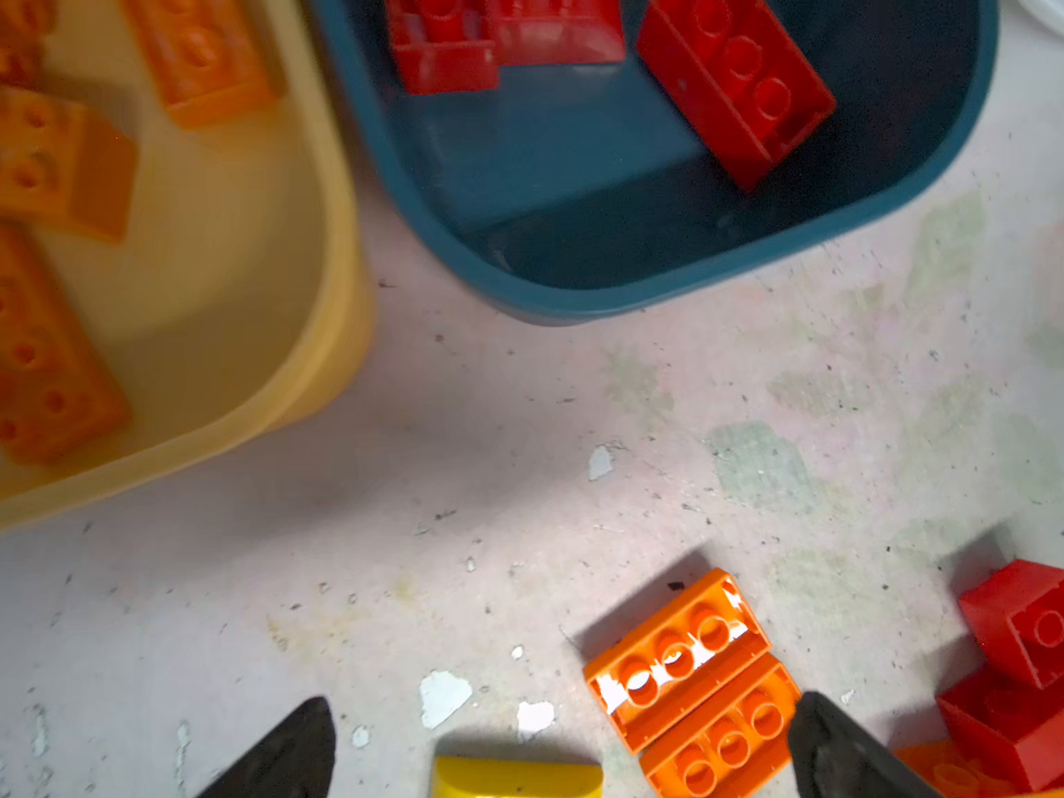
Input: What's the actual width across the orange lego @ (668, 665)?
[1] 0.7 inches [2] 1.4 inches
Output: 2
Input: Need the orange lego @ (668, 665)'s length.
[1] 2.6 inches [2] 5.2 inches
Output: 1
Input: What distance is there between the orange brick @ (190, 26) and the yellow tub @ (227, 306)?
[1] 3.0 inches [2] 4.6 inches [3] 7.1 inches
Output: 1
